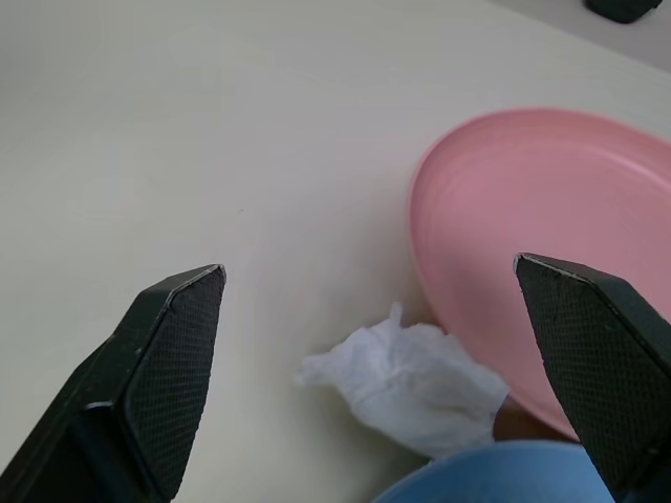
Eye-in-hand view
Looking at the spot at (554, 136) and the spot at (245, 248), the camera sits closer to the spot at (245, 248).
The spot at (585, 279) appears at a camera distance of 8cm.
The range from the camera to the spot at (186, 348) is 8cm.
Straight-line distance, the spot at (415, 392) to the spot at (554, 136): 19cm.
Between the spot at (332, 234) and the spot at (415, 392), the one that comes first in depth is the spot at (415, 392).
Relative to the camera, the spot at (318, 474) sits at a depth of 15cm.
